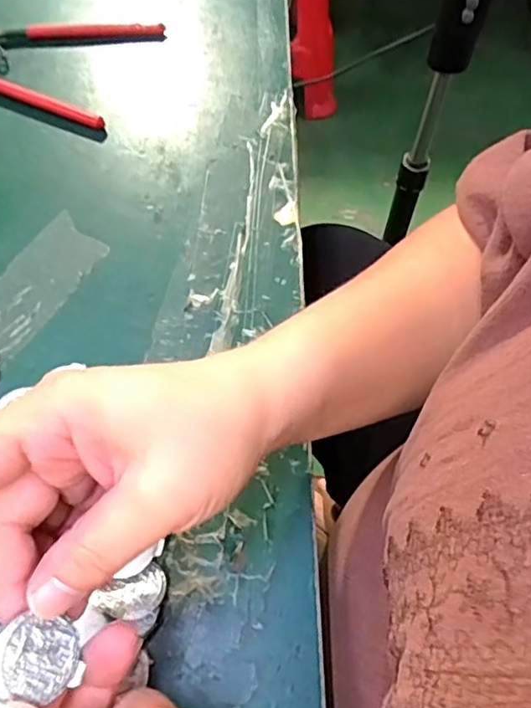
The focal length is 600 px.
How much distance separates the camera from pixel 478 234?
286 millimetres

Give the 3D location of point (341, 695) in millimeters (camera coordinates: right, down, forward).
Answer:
(36, 160, 278)

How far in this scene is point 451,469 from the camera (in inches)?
7.89

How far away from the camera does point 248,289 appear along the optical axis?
1.156 ft

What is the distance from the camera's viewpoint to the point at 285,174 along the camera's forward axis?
0.39 meters

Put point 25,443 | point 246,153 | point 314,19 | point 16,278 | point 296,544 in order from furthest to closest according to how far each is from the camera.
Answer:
point 314,19 → point 246,153 → point 16,278 → point 296,544 → point 25,443

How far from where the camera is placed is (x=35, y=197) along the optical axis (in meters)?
0.38

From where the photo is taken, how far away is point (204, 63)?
1.452 ft

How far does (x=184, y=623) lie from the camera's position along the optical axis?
0.27 m

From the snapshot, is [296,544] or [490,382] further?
[296,544]

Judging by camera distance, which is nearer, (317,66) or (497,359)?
(497,359)

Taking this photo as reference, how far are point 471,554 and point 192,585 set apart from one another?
0.14m

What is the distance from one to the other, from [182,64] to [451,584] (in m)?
0.40

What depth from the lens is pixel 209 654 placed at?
26.1cm

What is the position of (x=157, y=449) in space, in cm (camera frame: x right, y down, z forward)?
(-3.4, 3.1, 19.5)

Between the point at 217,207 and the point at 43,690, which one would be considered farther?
the point at 217,207

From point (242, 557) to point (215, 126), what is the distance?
11.20 inches

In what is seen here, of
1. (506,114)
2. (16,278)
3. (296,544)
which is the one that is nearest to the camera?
(296,544)

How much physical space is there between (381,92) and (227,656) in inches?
58.16

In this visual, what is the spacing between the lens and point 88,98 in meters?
0.43

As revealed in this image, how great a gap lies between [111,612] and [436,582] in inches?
5.54

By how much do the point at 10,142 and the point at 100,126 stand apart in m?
0.06

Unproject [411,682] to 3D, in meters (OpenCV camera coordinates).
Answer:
(0.046, 0.103, 0.184)
